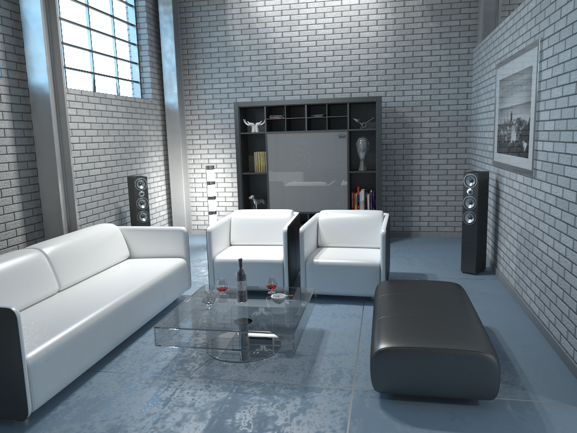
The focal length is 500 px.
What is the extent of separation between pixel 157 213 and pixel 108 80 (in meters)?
1.92

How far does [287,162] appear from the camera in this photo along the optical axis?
21.8 ft

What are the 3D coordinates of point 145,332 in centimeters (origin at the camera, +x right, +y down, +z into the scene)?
(-110, 89, 385)

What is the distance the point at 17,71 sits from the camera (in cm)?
439

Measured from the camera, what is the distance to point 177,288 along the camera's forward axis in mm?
4391

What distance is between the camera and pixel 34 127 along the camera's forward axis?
4.44 meters

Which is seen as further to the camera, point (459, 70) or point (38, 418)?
point (459, 70)

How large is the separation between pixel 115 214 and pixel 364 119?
3.42 metres

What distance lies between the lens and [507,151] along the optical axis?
459 centimetres

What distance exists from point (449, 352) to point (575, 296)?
0.97 meters

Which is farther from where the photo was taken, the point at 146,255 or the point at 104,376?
the point at 146,255

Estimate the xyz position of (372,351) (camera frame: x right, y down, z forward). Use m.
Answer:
(0.46, 0.74, 2.75)

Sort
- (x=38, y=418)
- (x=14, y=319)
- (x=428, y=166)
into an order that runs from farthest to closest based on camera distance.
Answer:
(x=428, y=166), (x=38, y=418), (x=14, y=319)

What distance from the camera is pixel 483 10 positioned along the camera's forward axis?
6.15m

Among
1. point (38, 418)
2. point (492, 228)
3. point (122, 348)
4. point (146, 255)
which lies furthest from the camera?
point (492, 228)

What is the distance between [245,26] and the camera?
277 inches

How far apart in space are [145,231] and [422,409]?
299 cm

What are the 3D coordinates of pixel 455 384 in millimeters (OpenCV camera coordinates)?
(885, 888, 2646)

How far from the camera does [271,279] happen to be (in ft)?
12.2

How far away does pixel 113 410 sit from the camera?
9.03 ft

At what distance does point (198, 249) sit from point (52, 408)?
392 cm

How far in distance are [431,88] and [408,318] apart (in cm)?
451
